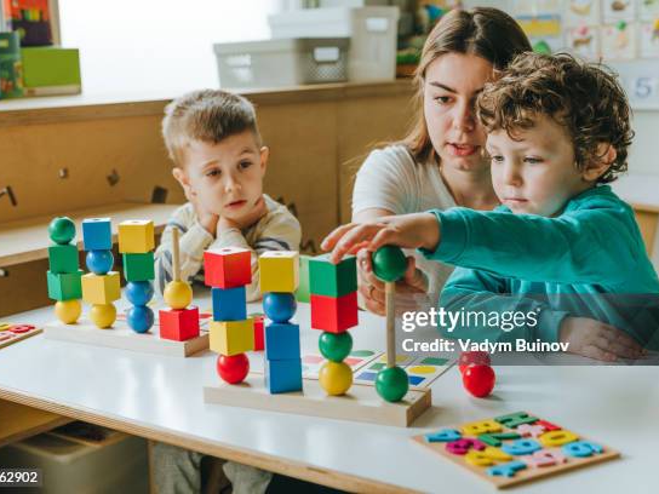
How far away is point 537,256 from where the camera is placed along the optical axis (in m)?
1.16

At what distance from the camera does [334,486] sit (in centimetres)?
93

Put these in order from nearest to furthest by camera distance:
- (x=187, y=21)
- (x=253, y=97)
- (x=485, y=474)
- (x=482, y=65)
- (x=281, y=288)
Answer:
(x=485, y=474) < (x=281, y=288) < (x=482, y=65) < (x=253, y=97) < (x=187, y=21)

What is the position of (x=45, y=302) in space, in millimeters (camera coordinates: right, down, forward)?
(-708, 137, 2151)

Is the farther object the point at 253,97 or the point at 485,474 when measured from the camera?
the point at 253,97

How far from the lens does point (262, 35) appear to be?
338cm

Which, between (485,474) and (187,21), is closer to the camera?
(485,474)

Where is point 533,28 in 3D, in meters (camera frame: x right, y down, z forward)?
(0.87, -0.93, 3.69)

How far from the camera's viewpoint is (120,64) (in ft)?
9.49

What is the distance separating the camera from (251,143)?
182cm

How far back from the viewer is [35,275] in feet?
6.99

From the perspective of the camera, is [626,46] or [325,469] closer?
[325,469]

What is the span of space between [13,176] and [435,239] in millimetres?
1359

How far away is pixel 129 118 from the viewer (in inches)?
92.5

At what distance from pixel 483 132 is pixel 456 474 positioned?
2.83 ft

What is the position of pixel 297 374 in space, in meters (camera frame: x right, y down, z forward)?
(-0.04, 0.17, 1.14)

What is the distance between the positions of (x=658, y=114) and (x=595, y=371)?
2.50 meters

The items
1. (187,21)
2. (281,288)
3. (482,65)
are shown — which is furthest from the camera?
(187,21)

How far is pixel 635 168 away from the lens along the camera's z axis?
140 inches

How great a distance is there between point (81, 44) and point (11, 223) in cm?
90

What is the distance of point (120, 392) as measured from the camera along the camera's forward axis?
1202 millimetres

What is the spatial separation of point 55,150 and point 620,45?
7.71 feet

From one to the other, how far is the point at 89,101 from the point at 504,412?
5.34 ft
